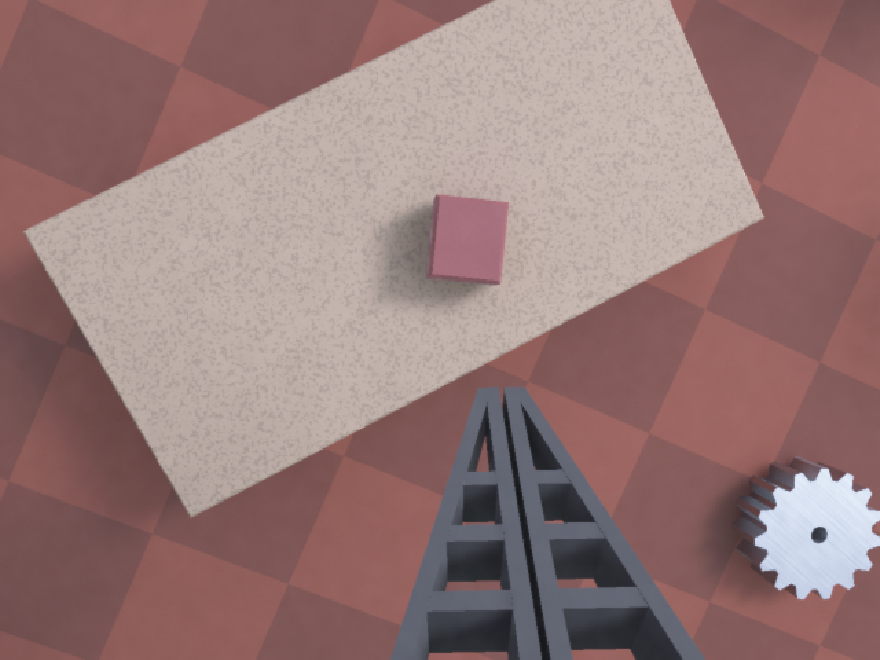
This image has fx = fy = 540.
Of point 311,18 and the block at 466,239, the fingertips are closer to the block at 466,239.
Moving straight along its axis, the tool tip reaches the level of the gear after 2 inches.
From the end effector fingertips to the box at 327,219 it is 4 inches.
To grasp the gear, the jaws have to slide right.
